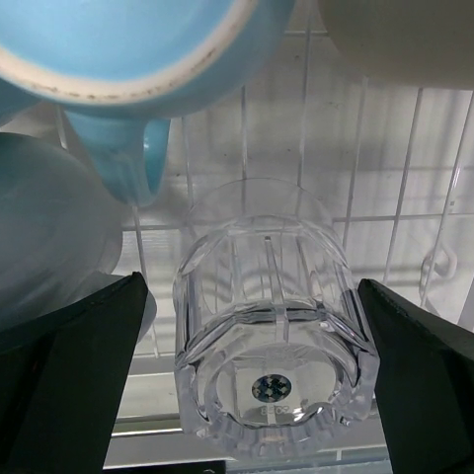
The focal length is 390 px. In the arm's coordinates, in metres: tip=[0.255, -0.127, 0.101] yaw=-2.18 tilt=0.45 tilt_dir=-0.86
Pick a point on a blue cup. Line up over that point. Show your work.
Blue cup: at (127, 64)
Where the gripper would land: (250, 285)
Error right in the picture ≈ -0.022 m
Error up in the picture ≈ 0.079 m
Picture right, in the arm's axes = (cos(yaw), sin(yaw)) = (cos(-2.18), sin(-2.18)) = (-0.572, -0.820)
Picture up, in the arm's axes = (-sin(yaw), cos(yaw)) = (0.820, -0.572)
Move = error right × picture right + error up × picture up = -0.022 × (-0.572, -0.820) + 0.079 × (0.820, -0.572) = (0.077, -0.027) m
Target = tip + move = (0.255, -0.127) + (0.077, -0.027) = (0.332, -0.154) m
Length of the move = √(0.077² + (-0.027)²) = 0.082 m
Lined up before the move (within 0.02 m)? 0.082 ≥ 0.02, so no
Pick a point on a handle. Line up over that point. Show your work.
Handle: at (125, 147)
Where the gripper would land: (250, 285)
Error right in the picture ≈ -0.029 m
Error up in the picture ≈ 0.061 m
Picture right, in the arm's axes = (cos(yaw), sin(yaw)) = (cos(-2.18), sin(-2.18)) = (-0.572, -0.820)
Picture up, in the arm's axes = (-sin(yaw), cos(yaw)) = (0.820, -0.572)
Move = error right × picture right + error up × picture up = -0.029 × (-0.572, -0.820) + 0.061 × (0.820, -0.572) = (0.067, -0.011) m
Target = tip + move = (0.255, -0.127) + (0.067, -0.011) = (0.322, -0.138) m
Length of the move = √(0.067² + (-0.011)²) = 0.068 m
Lined up before the move (within 0.02 m)? 0.068 ≥ 0.02, so no
